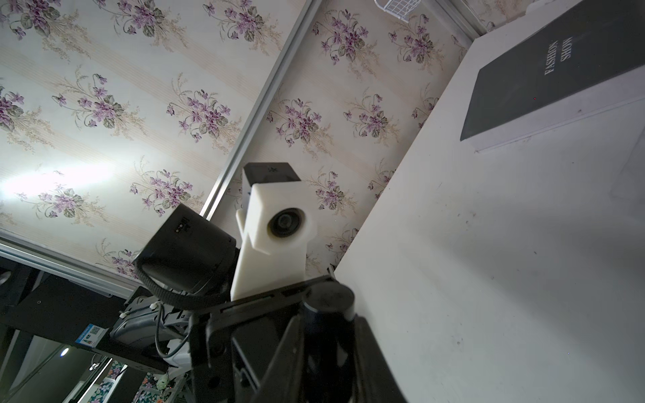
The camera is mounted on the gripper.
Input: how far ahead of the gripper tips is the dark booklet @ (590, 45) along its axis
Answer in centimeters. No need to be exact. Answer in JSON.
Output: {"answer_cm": 27}
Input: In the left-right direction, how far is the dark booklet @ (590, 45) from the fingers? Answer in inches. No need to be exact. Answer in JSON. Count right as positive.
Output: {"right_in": 13}
